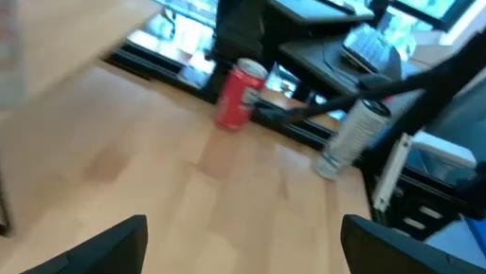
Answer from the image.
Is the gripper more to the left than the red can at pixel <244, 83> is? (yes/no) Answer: yes
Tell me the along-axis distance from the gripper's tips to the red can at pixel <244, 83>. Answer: Estimated 44.0 cm.
